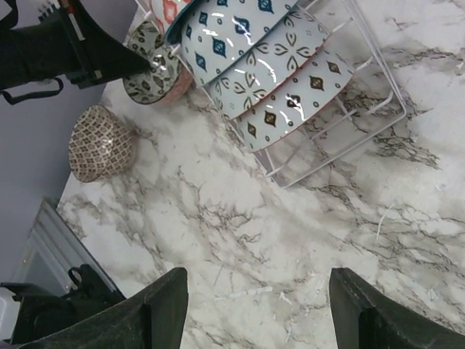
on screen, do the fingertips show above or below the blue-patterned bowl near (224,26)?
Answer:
below
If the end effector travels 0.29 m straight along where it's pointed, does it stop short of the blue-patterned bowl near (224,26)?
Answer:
no
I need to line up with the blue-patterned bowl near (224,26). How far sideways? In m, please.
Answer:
left 0.027 m
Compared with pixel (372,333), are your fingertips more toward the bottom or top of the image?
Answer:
top
